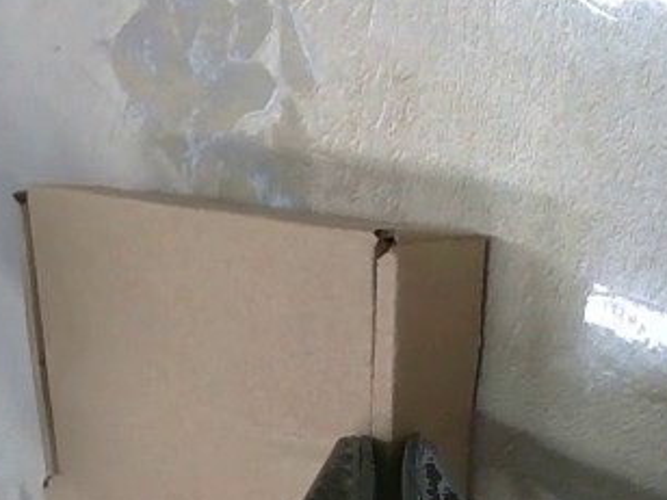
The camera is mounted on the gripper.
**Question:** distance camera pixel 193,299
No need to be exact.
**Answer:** About 18 cm from the camera.

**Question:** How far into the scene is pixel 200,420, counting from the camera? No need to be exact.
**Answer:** Close to 18 cm.

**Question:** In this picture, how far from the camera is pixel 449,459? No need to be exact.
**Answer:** I'd estimate 15 cm.

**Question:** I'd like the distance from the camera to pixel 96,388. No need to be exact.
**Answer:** Looks like 21 cm.

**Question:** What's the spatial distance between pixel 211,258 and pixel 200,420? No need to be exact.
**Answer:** About 4 cm.

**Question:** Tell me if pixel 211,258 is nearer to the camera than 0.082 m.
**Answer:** no

